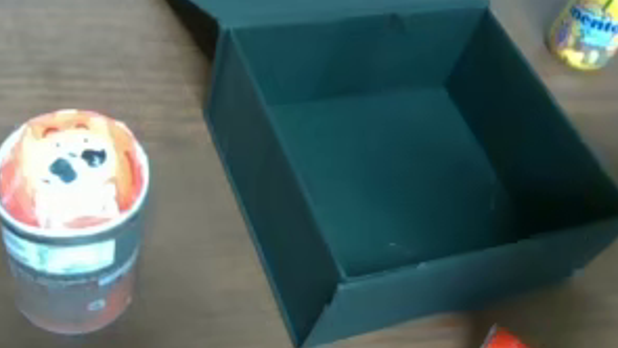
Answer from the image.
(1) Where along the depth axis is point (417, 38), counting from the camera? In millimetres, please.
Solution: approximately 485 mm
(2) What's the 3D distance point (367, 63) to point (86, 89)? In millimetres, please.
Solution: approximately 195 mm
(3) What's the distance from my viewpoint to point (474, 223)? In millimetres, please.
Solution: approximately 470 mm
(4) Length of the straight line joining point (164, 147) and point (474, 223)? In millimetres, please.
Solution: approximately 214 mm
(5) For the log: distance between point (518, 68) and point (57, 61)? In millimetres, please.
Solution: approximately 312 mm
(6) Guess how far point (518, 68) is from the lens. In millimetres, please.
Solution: approximately 467 mm
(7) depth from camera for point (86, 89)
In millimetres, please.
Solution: approximately 456 mm
